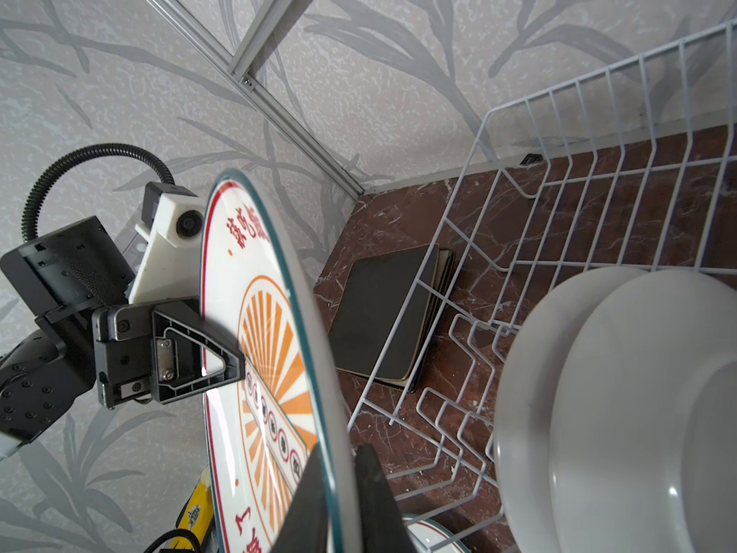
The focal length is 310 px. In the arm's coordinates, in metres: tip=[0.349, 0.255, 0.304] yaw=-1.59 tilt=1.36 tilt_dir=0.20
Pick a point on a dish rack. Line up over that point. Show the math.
Dish rack: pixel (658, 187)
Where the gripper would land: (520, 525)
Offset right in the image ≈ 0.203 m
Offset up in the image ≈ 0.268 m
Image right, in the arm's axes = (cos(yaw), sin(yaw)) = (cos(-1.59), sin(-1.59)) = (-0.019, -1.000)
Image up, in the arm's axes = (-sin(yaw), cos(yaw)) = (1.000, -0.019)
Move = offset right * image right + offset up * image up = 0.203 * (-0.019, -1.000) + 0.268 * (1.000, -0.019) = (0.264, -0.208) m
New position = tip + move = (0.349, 0.255) + (0.264, -0.208) = (0.613, 0.047) m
Length of the move = sqrt(0.264^2 + (-0.208)^2) = 0.336 m
Lined up to begin with (within 0.02 m)? 0.336 >= 0.02, so no
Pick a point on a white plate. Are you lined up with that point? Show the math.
White plate: pixel (541, 344)
Where the gripper would land: (520, 525)
Offset right in the image ≈ 0.052 m
Offset up in the image ≈ 0.068 m
Image right, in the arm's axes = (cos(yaw), sin(yaw)) = (cos(-1.59), sin(-1.59)) = (-0.019, -1.000)
Image up, in the arm's axes = (-sin(yaw), cos(yaw)) = (1.000, -0.019)
Move = offset right * image right + offset up * image up = 0.052 * (-0.019, -1.000) + 0.068 * (1.000, -0.019) = (0.067, -0.053) m
New position = tip + move = (0.349, 0.255) + (0.067, -0.053) = (0.416, 0.202) m
Length of the move = sqrt(0.067^2 + (-0.053)^2) = 0.085 m
Lined up (within 0.02 m)? 0.085 >= 0.02, so no
